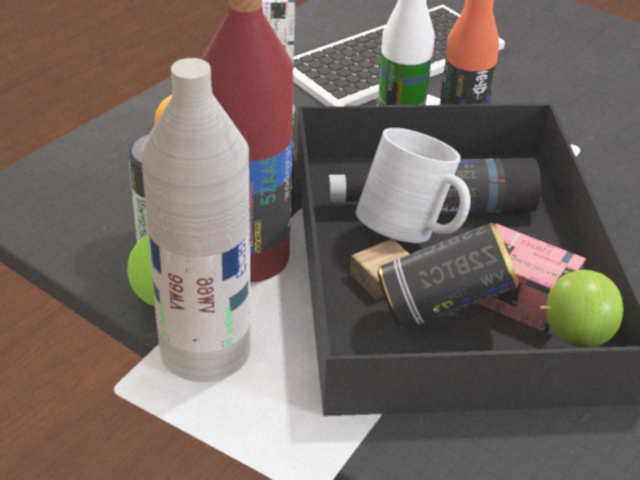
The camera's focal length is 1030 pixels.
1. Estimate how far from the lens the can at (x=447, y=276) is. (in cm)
96 centimeters.
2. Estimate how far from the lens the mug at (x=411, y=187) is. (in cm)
104 centimeters.
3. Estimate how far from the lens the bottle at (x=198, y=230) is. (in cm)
85 centimeters.
